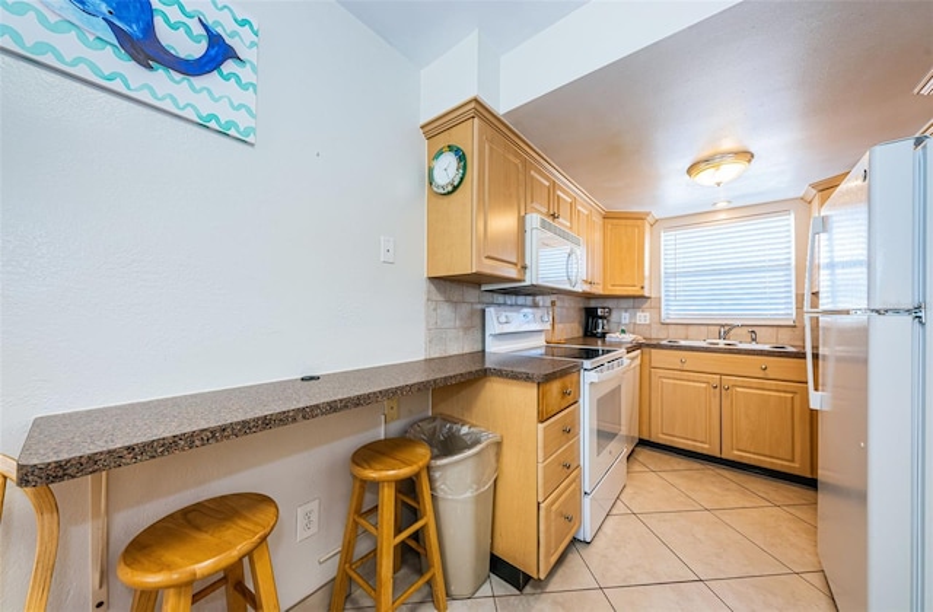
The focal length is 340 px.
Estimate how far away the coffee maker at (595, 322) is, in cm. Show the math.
Edges: (597, 306), (597, 338)
Real size: about 32.4 cm
Apparent size = 338 - 306 = 32 px
Distance from the camera = focal length * real size / apparent size = 340 * 32.4 / 32 = 344.2 cm
